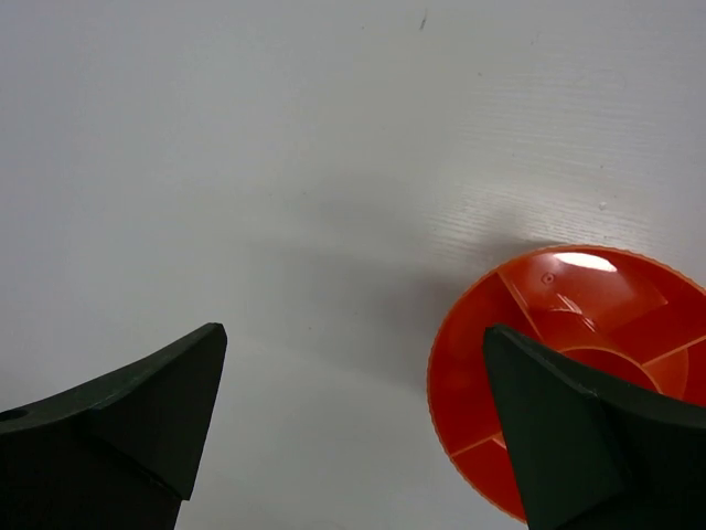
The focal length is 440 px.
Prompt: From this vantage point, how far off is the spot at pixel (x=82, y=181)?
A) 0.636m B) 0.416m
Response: B

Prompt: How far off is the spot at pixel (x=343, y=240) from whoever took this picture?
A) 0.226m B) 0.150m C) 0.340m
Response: C

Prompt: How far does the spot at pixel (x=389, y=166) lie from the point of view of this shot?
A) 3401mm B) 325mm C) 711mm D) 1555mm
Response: B

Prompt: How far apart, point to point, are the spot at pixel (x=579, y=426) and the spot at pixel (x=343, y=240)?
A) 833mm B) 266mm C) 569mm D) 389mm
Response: B

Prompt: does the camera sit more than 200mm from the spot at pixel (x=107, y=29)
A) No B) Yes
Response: B

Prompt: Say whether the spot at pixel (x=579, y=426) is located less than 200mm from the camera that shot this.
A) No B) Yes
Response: B

